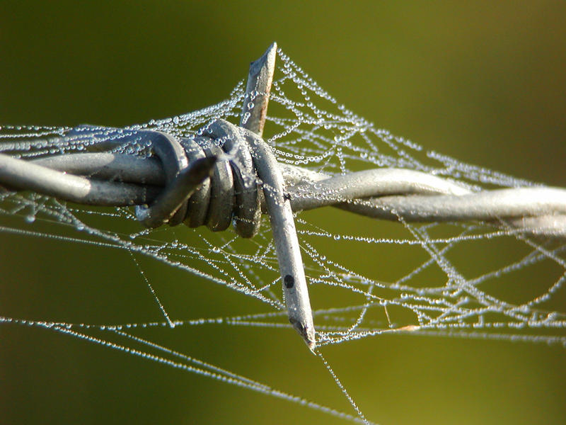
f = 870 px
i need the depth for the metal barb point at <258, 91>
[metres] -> 0.082
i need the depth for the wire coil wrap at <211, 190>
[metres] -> 0.075
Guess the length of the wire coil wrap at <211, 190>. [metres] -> 0.017
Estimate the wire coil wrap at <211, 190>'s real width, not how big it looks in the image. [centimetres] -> 1.0
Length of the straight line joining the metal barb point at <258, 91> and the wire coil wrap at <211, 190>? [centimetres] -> 1.2
